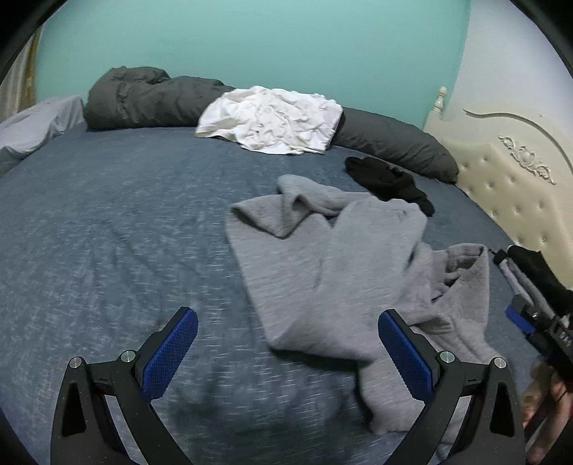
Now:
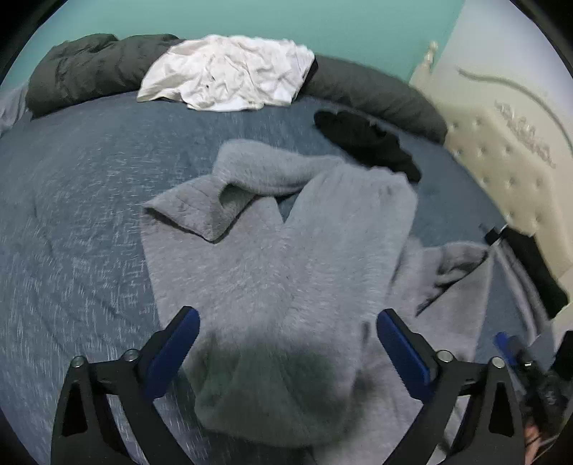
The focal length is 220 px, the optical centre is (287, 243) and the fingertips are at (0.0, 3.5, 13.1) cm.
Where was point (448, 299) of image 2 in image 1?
[456, 289]
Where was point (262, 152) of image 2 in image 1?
[313, 184]
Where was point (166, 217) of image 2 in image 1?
[247, 217]
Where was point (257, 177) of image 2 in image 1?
[312, 198]
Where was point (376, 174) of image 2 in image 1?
[395, 203]
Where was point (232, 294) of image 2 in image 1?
[300, 266]
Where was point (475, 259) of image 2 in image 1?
[474, 255]
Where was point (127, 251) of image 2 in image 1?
[211, 238]
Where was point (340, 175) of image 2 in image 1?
[369, 203]
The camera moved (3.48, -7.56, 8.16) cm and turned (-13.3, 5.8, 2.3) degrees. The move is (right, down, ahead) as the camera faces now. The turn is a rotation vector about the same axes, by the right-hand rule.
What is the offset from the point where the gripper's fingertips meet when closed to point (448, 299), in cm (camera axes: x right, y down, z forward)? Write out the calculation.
In image 1: (456, 289)
Lens distortion: significant, but it mostly cancels in the depth
With the camera's turn undone = (456, 289) rotated by (13.3, -5.8, -2.3) degrees = (421, 230)
Disparity in y = 230 - 299 = -69 px
Pixels from centre = 230 - 243 = -13 px
Depth = (focal length * move down - pixels from centre * move ahead) / disparity = (220 * (-7.56) - (-13) * 8.16) / (-69) = (-1663.2 - (-106.08)) / (-69) = -1557.12 / (-69) = 22.6 cm
Right of the camera ≈ 21.1 cm
Down from the camera ≈ 7.3 cm
From the fingertips = (right, down, depth) - fingertips = (21.1, 7.3, 22.6) - (0.0, 3.5, 13.1) = (21.1, 3.8, 9.5) cm
Is that point where the fingertips would close? no
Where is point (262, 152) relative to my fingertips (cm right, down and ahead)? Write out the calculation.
In image 1: (313, 184)
Lens distortion: too large to triangulate
Estimated depth ≈ 26.6 cm
Right of the camera ≈ -3.3 cm
Down from the camera ≈ -11.7 cm
From the fingertips = (right, down, depth) - fingertips = (-3.3, -11.7, 26.6) - (0.0, 3.5, 13.1) = (-3.3, -15.2, 13.5) cm
Is that point where the fingertips would close? no
